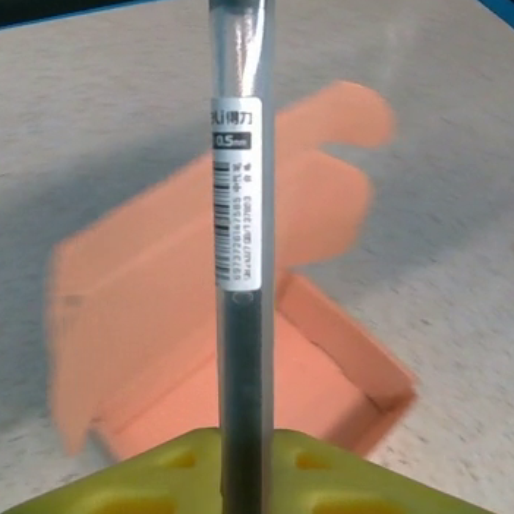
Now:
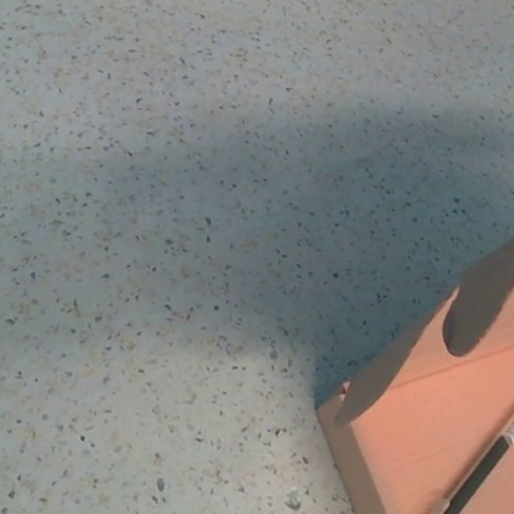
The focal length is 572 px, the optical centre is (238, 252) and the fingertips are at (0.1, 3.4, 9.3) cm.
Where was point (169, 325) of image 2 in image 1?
out of view
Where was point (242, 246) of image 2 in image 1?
out of view
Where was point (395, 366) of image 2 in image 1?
[93, 394]
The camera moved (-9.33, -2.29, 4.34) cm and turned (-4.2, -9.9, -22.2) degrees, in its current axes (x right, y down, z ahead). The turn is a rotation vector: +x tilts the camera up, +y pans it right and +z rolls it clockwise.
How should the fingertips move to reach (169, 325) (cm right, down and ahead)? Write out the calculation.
In image 1: out of view, so can't triangulate
Estimated depth: about 29.4 cm
Right of the camera = (x - centre x) * depth / focal length = (169 - 238) * 29.4 / 572 = -3.5 cm
Down from the camera = (y - centre y) * depth / focal length = (325 - 252) * 29.4 / 572 = 3.8 cm
From the fingertips = (right, down, depth) - fingertips = (-3.5, 3.8, 29.4) - (0.1, 3.4, 9.3) = (-3.6, 0.4, 20.1) cm
Would the fingertips close on that exact spot? no
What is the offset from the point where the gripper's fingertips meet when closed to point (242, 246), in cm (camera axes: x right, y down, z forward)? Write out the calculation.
In image 1: out of view, so can't triangulate
Estimated depth: about 32.5 cm
Right of the camera = (x - centre x) * depth / focal length = (242 - 238) * 32.5 / 572 = 0.2 cm
Down from the camera = (y - centre y) * depth / focal length = (246 - 252) * 32.5 / 572 = -0.3 cm
From the fingertips = (right, down, depth) - fingertips = (0.2, -0.3, 32.5) - (0.1, 3.4, 9.3) = (0.1, -3.7, 23.2) cm
Would the fingertips close on that exact spot? no
